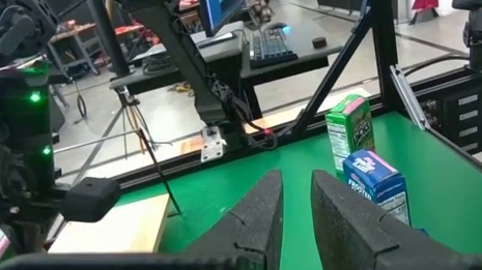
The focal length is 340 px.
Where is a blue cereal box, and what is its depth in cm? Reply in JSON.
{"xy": [372, 177], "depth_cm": 37.5}
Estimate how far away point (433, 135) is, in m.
0.632
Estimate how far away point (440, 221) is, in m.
0.449
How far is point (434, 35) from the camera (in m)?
3.737
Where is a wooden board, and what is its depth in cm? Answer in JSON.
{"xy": [125, 232], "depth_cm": 53.6}
